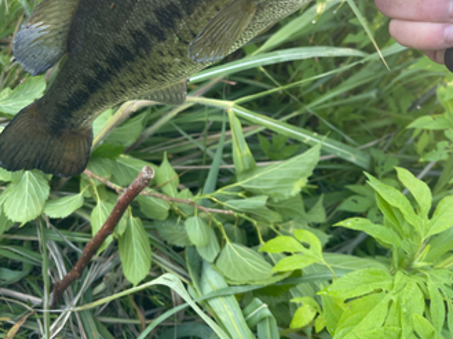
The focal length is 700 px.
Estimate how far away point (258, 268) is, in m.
0.590
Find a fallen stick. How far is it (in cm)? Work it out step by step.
Location: (102, 233)
Endpoints: (50, 305), (150, 167)
Size in the image = √((150 − 50)² + (305 − 167)²) = 170 px
Actual size ≈ 13.3 cm
Depth = focal length × actual size / size in the image = 700 × 13.3 / 170 = 54.8 cm
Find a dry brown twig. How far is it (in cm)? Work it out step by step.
Location: (159, 196)
Endpoints: (84, 174), (234, 214)
Size in the image = √((234 − 84)² + (214 − 174)²) = 155 px
Actual size ≈ 13.7 cm
Depth = focal length × actual size / size in the image = 700 × 13.7 / 155 = 61.9 cm
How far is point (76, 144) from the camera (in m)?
0.564
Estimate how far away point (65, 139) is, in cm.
55.9
